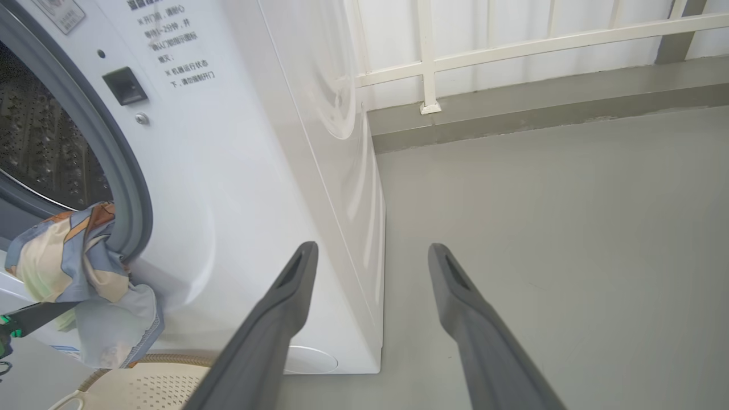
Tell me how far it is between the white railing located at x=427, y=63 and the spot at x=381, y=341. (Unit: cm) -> Roughly 78.2cm in a straight line.
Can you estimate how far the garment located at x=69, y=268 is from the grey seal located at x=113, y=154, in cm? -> Roughly 13.8cm.
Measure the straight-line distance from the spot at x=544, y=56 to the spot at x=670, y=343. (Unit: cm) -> Close to 92.0cm.
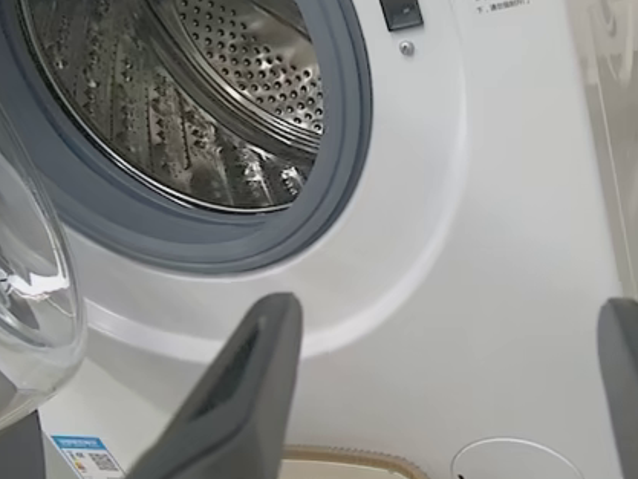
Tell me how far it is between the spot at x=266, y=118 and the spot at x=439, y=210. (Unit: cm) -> Roughly 43.3cm in a straight line.
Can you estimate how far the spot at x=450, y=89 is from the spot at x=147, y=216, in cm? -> Roughly 29.6cm.
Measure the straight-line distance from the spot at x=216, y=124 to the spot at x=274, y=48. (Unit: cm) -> Close to 11.3cm.
